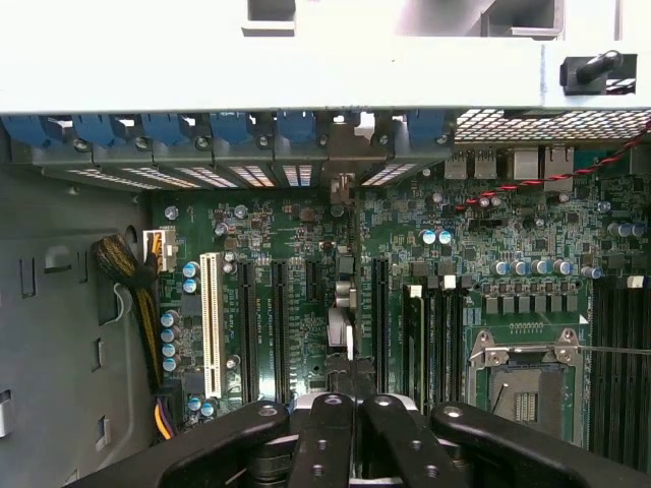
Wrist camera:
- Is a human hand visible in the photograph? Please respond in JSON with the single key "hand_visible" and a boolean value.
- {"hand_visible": false}
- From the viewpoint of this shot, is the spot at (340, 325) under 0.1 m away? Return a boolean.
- false
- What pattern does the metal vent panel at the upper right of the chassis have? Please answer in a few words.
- A perforated mesh pattern
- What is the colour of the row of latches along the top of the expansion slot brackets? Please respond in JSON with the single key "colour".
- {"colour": "blue"}
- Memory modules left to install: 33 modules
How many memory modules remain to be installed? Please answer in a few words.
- 33 modules
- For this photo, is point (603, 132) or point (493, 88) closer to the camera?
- point (493, 88)
